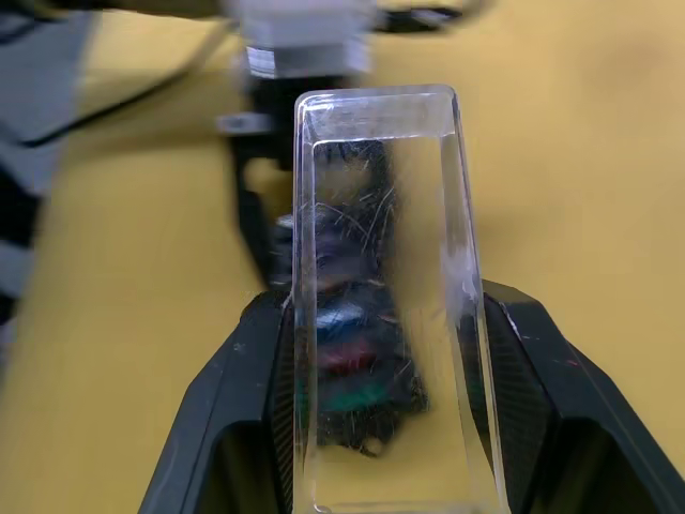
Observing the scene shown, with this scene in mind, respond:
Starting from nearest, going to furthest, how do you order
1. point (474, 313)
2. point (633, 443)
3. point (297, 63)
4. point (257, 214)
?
point (633, 443)
point (474, 313)
point (297, 63)
point (257, 214)

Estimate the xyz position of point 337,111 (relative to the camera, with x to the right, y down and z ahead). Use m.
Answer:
(-0.001, -0.035, 0.102)

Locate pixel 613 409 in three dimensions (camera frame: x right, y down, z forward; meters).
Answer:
(0.039, 0.022, 0.060)

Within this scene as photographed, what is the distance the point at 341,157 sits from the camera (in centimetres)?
10.6

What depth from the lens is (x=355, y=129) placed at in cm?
10.4

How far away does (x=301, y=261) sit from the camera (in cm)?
9.7

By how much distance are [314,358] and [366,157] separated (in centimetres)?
5.2

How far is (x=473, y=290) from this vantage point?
8.8cm

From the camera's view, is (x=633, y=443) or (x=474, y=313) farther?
(x=474, y=313)

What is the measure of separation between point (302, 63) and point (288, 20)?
0.053 ft

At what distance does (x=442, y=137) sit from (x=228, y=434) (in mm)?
83

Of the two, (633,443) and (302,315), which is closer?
(633,443)

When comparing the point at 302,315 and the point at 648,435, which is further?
the point at 302,315

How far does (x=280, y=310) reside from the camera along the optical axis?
0.08 meters

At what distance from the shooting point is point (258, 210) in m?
0.19

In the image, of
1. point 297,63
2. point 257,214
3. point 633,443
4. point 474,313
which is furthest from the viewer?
point 257,214

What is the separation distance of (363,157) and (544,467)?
0.252ft

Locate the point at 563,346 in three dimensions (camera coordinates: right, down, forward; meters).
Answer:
(0.036, 0.015, 0.067)

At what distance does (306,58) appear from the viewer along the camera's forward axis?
14.8cm

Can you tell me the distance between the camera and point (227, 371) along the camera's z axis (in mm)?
66

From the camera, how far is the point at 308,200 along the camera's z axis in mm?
102
